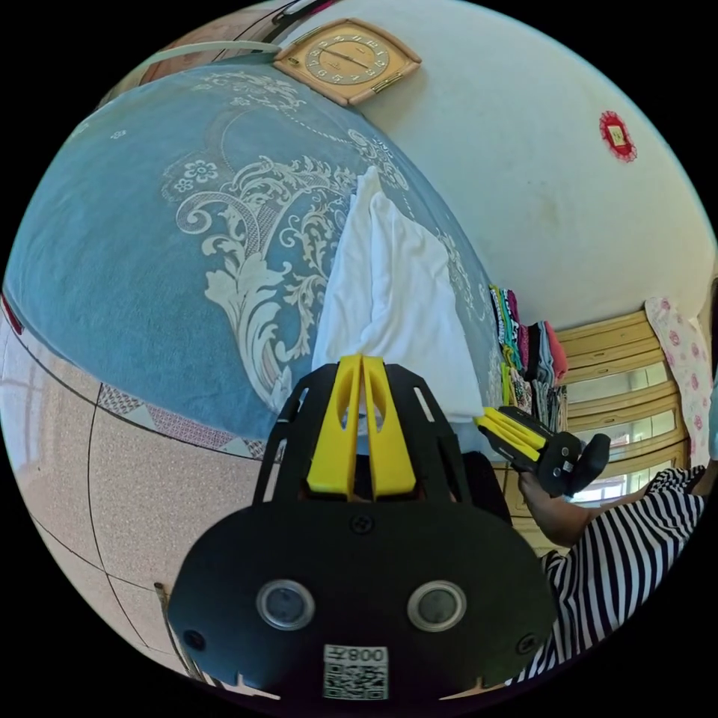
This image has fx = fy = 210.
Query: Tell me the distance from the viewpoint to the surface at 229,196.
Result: 0.153 m.
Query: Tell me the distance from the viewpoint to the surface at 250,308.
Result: 0.162 m.
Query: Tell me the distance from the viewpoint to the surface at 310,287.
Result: 0.208 m.
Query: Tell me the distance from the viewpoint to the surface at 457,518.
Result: 0.046 m.
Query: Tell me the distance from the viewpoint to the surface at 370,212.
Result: 0.286 m.
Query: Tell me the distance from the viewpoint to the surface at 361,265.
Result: 0.253 m.
